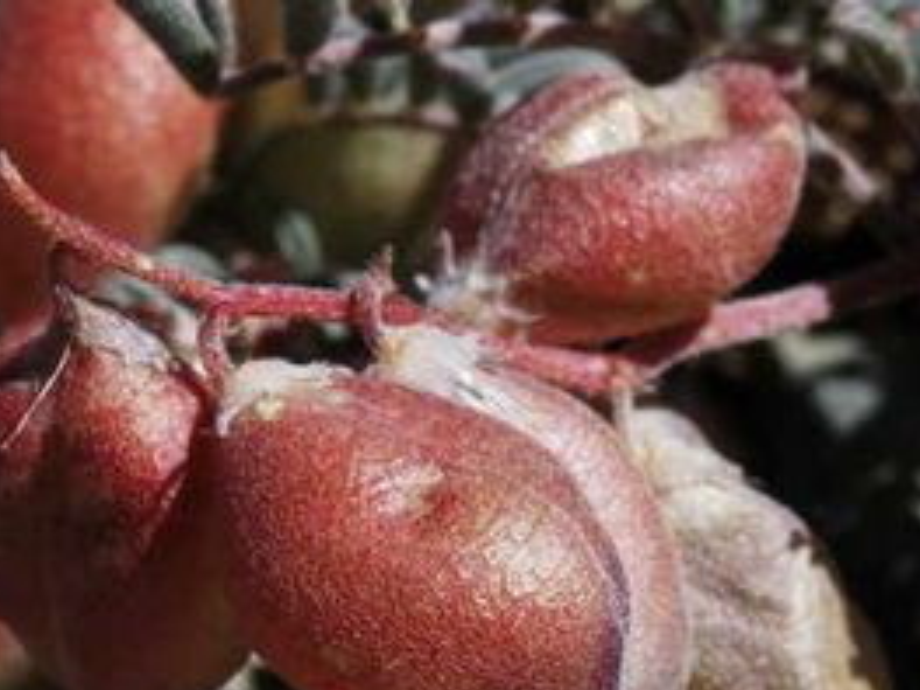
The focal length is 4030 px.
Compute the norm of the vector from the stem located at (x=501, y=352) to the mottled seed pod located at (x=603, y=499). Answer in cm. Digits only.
0.8
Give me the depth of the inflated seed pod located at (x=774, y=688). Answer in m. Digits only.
0.174
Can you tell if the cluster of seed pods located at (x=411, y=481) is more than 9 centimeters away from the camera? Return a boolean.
True
